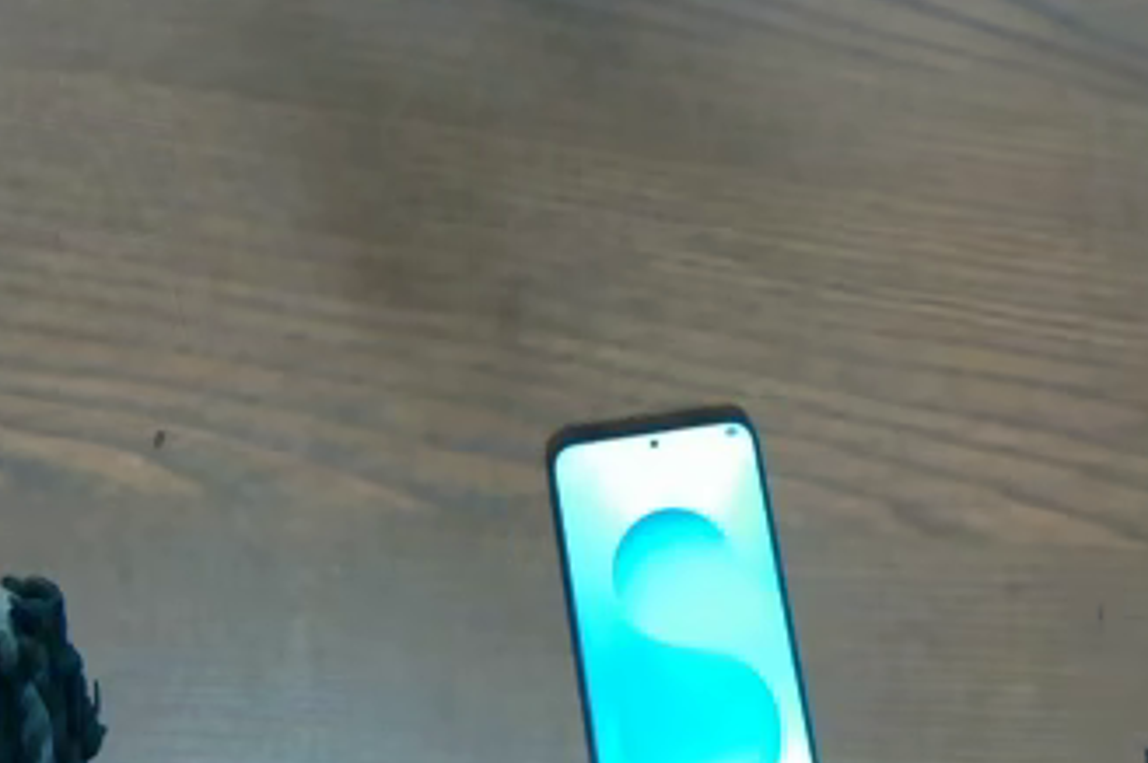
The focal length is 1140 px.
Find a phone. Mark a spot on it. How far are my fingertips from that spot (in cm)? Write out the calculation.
Where the fingertips would meet: pixel (616, 699), depth ≈ 9.5 cm
Phone: pixel (684, 645), depth ≈ 38.2 cm
Forward = object depth - fingertip depth = 38.2 - 9.5 = 28.7 cm
Right of the fingertips ≈ 2.0 cm
Down from the fingertips ≈ 8.3 cm
Distance = √(forward² + right² + down²) = √(28.7² + 2.0² + 8.3²) = 29.9 cm
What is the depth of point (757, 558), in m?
0.394
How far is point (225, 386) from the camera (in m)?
0.382
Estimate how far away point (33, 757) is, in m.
0.095
